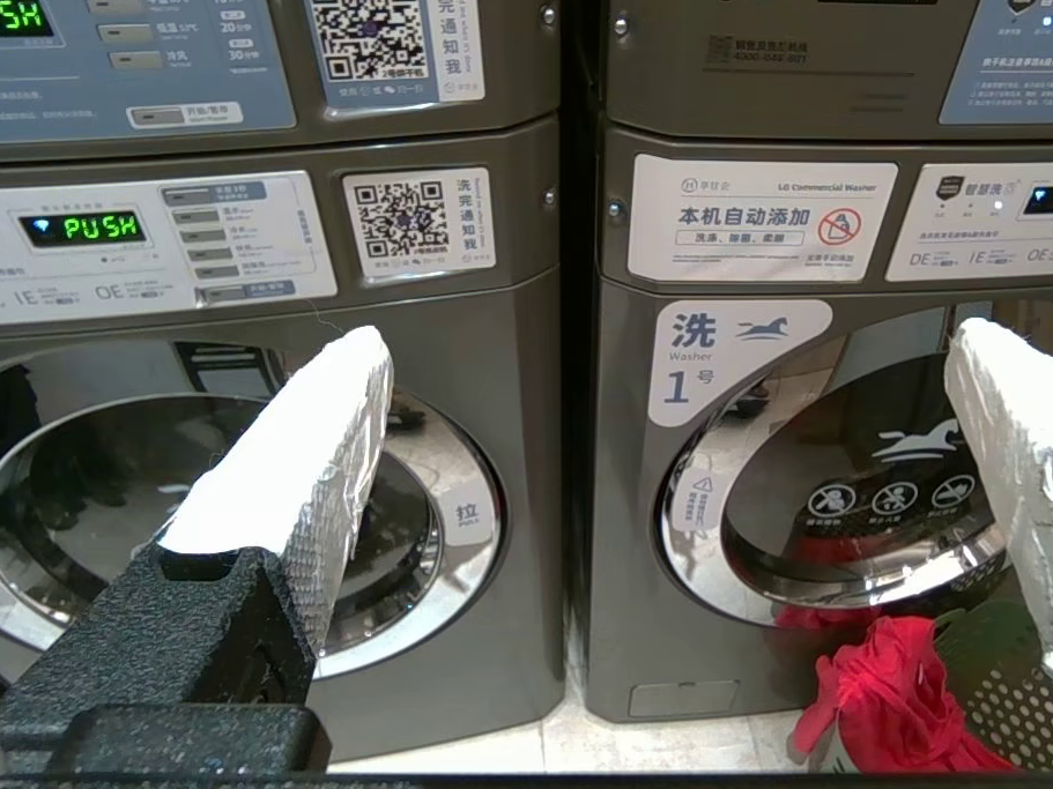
### Depth-wise, the red garment at pixel (891, 706) or the QR sticker at pixel (419, 209): which comes first?
The QR sticker.

### width check, the QR sticker at pixel (419, 209) vs 7 inches: is it wider
True or false?
False.

